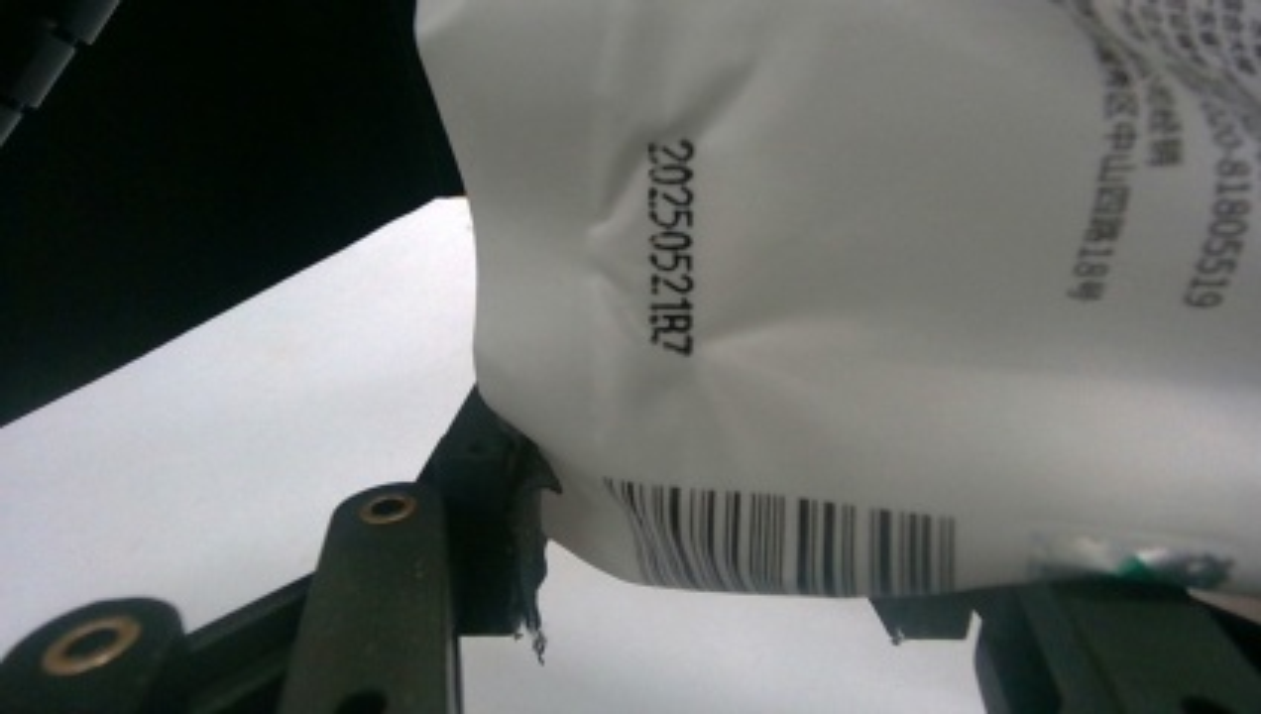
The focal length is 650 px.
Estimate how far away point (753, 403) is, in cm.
6.8
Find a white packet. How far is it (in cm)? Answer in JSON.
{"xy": [872, 376], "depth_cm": 6.5}
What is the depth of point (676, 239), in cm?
6.6
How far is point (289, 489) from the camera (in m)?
0.267
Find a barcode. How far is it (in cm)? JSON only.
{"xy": [730, 542], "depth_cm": 7.1}
